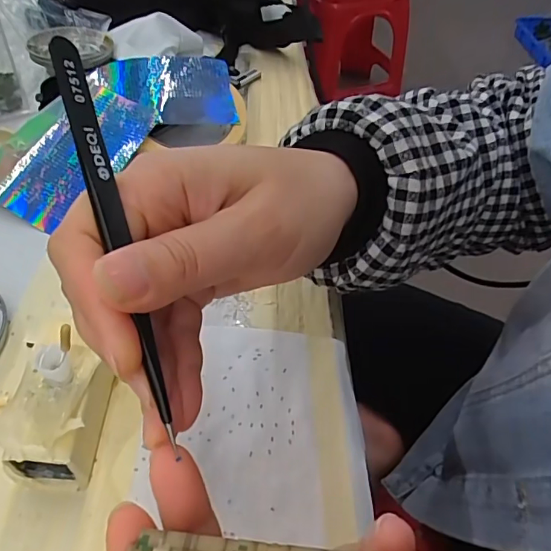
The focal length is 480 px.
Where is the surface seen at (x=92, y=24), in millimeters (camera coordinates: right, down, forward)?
(-187, -256, 469)

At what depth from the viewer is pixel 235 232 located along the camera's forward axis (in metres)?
0.151

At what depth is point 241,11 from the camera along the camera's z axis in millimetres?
500

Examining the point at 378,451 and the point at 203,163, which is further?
the point at 378,451

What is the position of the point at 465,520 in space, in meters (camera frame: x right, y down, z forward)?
(0.112, 0.145, 0.302)

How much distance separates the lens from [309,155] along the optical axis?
19.5 centimetres

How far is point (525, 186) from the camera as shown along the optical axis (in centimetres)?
30.7

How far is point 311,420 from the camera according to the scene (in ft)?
0.818

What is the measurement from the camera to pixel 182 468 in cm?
14.7

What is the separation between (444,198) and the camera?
0.225m

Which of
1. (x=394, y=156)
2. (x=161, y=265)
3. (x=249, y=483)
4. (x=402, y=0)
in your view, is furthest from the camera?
(x=402, y=0)

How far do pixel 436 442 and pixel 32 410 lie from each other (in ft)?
1.161

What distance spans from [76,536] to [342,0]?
1.699 m

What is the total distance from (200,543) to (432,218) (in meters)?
0.164

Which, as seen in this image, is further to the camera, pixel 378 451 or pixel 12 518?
pixel 378 451

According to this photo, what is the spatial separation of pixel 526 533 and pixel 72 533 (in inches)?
8.46

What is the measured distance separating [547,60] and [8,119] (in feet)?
7.643

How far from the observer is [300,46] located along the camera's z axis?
0.472m

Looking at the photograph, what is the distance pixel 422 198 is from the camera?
0.211 metres

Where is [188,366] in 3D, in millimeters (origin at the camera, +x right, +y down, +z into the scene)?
(-32, 33, 174)

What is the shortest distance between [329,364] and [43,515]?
15.7cm

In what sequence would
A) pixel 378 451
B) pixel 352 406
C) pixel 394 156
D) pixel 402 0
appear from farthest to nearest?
pixel 402 0 > pixel 378 451 > pixel 352 406 > pixel 394 156

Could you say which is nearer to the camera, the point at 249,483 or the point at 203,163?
the point at 203,163
